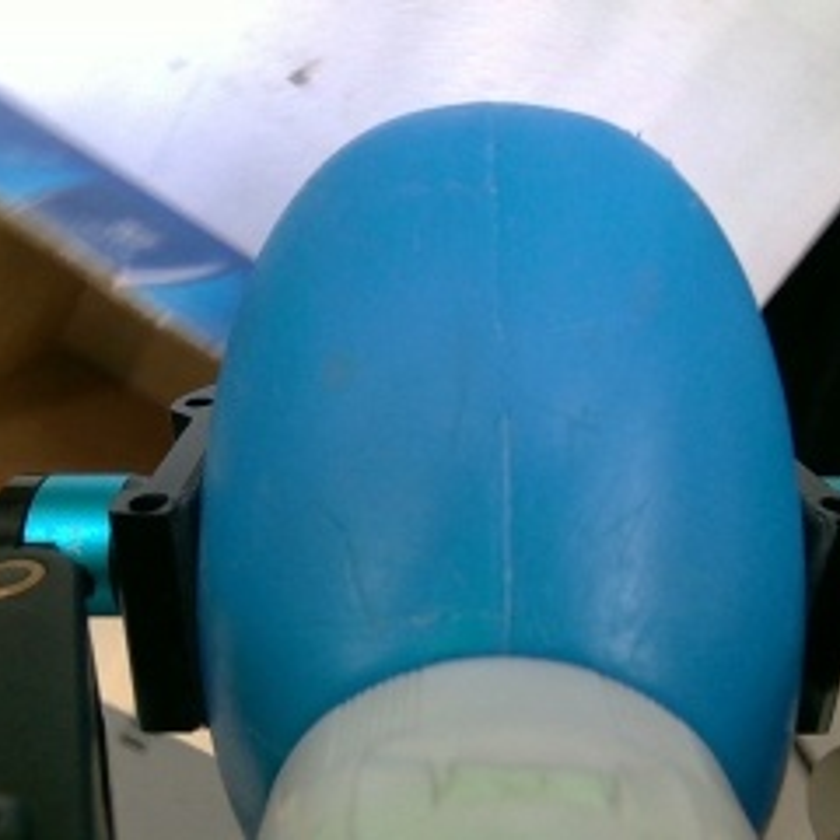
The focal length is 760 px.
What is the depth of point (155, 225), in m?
0.318
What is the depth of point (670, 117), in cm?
36.7
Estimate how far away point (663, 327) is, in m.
0.072
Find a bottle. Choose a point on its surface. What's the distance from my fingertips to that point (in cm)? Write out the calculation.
Where the fingertips would meet: at (457, 470), depth: about 11.4 cm
Bottle: at (498, 404), depth: about 6.8 cm
Ahead = object depth - fingertip depth = 6.8 - 11.4 = -4.6 cm
Right of the fingertips: about 0.0 cm
Down from the fingertips: about -0.9 cm
Total distance = sqrt(ahead^2 + right^2 + down^2) = sqrt((-4.6)^2 + 0.0^2 + (-0.9)^2) = 4.7 cm
